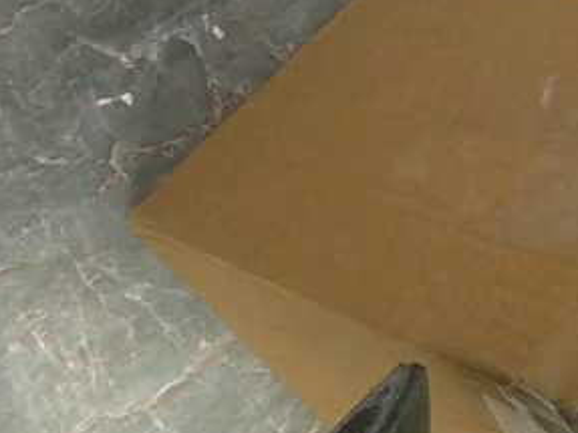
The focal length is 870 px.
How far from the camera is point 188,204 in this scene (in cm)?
23.6

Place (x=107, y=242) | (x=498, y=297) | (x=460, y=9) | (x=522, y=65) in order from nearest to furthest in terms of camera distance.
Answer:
(x=498, y=297)
(x=522, y=65)
(x=460, y=9)
(x=107, y=242)

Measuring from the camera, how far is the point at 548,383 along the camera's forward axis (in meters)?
0.13

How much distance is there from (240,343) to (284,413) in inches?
1.28

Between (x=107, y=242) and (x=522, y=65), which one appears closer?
(x=522, y=65)

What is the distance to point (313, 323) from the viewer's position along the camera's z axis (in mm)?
191

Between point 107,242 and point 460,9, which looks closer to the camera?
point 460,9

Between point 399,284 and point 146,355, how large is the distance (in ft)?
0.39

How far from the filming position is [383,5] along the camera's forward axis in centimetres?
25.7

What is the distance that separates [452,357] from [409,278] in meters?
0.02

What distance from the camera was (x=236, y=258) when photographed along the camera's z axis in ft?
0.67

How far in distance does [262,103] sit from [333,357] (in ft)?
0.28

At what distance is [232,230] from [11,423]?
8.4 cm

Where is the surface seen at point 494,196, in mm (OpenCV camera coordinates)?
(40, -4, 168)

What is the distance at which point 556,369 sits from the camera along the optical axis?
5.19 inches

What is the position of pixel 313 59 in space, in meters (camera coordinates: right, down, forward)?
(0.008, -0.044, 0.258)

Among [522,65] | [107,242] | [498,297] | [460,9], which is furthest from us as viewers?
[107,242]

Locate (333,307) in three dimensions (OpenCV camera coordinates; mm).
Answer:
(9, 18, 173)

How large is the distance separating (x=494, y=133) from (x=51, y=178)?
116mm

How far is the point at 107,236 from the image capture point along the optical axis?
0.25m

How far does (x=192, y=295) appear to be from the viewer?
27.0cm

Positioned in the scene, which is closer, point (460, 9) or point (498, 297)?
point (498, 297)

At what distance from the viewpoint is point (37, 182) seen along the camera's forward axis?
0.24m
